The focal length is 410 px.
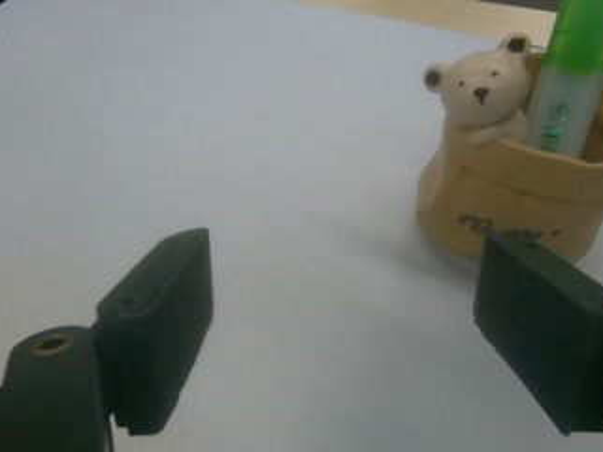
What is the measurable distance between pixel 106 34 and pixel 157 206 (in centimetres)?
24.4

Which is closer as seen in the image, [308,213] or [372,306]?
[372,306]

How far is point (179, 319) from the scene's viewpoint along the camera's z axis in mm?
78

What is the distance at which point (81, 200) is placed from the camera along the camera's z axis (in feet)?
0.886

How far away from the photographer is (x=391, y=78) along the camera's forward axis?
0.305m

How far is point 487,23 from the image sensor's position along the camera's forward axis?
0.363 m

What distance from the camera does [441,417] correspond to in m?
0.169

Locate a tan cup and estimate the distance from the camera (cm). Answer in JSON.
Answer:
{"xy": [547, 177], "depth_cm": 14.8}

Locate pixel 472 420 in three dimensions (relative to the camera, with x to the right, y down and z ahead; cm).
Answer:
(7.0, 8.0, 16.6)

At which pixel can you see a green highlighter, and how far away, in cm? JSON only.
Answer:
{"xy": [579, 76], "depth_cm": 15.8}

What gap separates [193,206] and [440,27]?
0.908ft

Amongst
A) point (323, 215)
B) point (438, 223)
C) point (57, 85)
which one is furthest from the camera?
point (57, 85)

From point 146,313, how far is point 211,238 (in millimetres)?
175

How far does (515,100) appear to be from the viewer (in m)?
0.139

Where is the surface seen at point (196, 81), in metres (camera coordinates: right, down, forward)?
(-0.085, -0.117, 0.332)

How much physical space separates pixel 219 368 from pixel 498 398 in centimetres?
12.4

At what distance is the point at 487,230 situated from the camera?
17.8 centimetres

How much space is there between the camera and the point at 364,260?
217mm

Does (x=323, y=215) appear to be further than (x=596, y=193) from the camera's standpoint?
Yes
